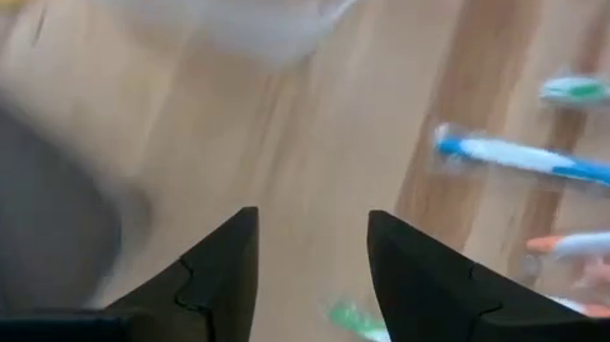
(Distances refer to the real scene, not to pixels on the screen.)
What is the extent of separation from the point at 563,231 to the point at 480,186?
2.07 inches

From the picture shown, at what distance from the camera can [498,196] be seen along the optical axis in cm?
22.9

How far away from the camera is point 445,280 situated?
2.78 inches

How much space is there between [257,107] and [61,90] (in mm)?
102

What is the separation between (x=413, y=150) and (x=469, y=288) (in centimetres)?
16.3

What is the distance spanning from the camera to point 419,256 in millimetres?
80

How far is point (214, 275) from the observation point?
0.227 feet

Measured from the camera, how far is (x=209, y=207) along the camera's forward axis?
209 mm

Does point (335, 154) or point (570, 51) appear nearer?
point (335, 154)

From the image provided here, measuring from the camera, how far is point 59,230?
0.648ft

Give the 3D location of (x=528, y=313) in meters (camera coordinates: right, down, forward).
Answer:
(0.032, 0.020, 0.061)

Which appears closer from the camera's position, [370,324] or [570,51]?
[370,324]

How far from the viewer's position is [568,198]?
0.234 metres

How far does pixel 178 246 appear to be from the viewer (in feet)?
0.676

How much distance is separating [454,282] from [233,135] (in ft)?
0.528

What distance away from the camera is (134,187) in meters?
0.205

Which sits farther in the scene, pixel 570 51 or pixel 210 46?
pixel 570 51

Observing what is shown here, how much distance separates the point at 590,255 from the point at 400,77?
0.141m

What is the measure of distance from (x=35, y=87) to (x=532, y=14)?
275 mm

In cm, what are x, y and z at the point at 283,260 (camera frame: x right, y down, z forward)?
(-1.2, 4.6, 21.3)

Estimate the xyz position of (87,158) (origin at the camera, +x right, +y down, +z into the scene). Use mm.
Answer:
(-112, -6, 202)
